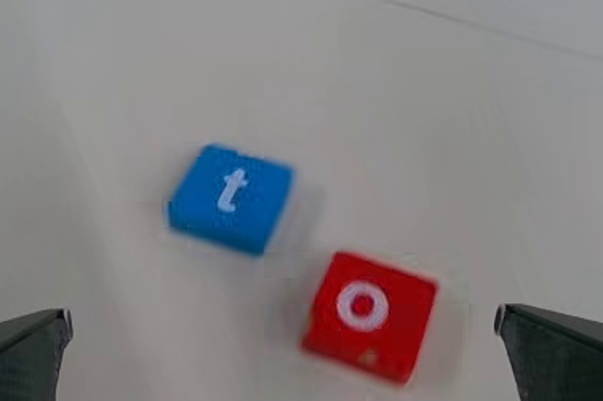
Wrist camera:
From the camera, how far is the red block? No need to be exact. Answer: about 17 cm
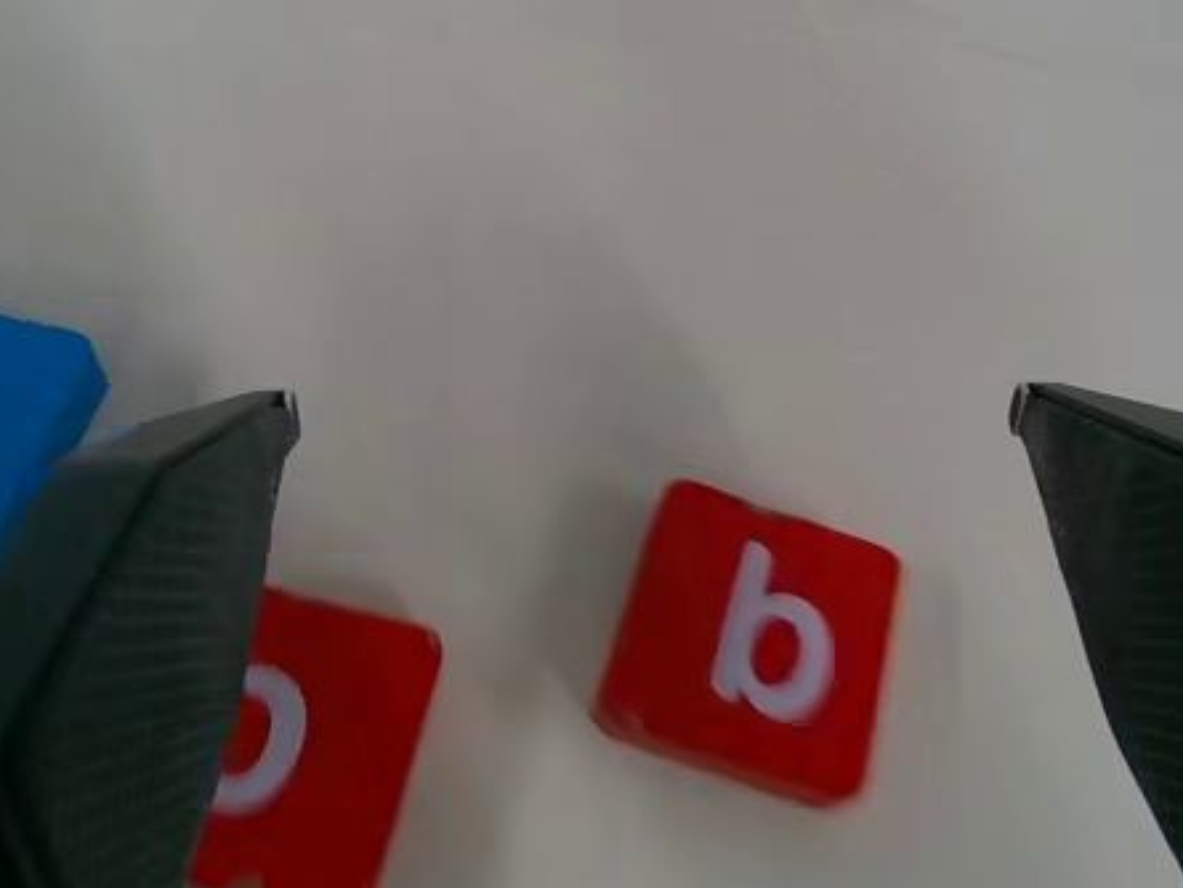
From the camera, how far is the red block at 748,658? No need to be exact. Answer: about 12 cm
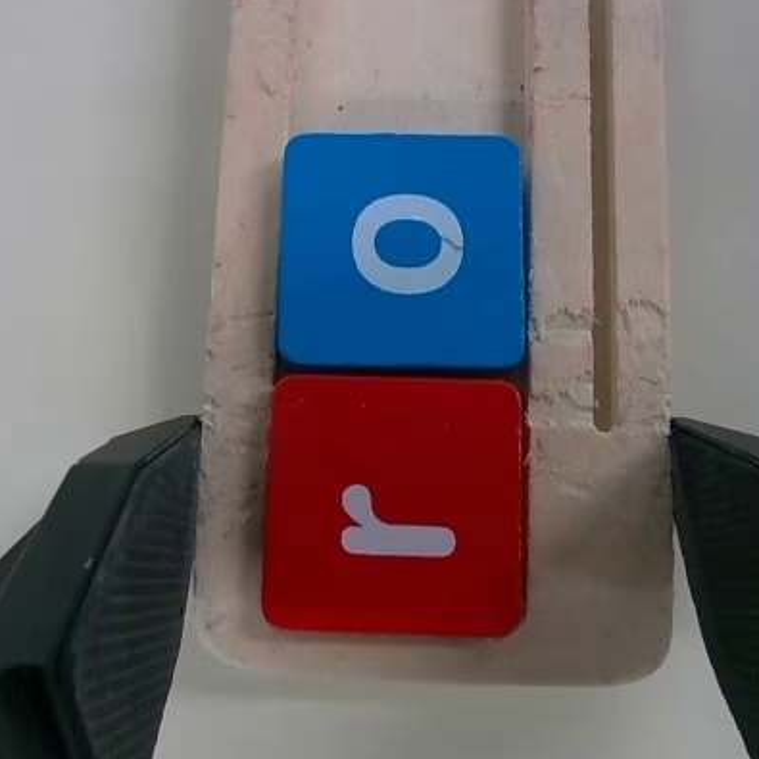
From the camera, how far is the red block? No need to be exact. Answer: about 9 cm
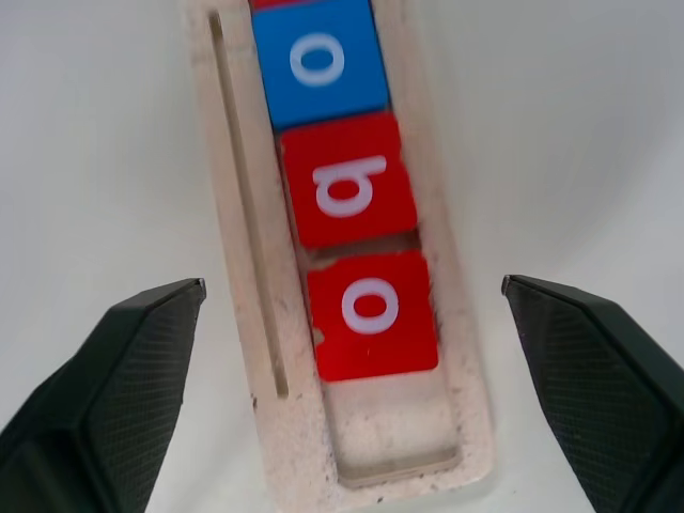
From the camera, how far is the red block at 371,310? No need to be exact. Answer: about 11 cm
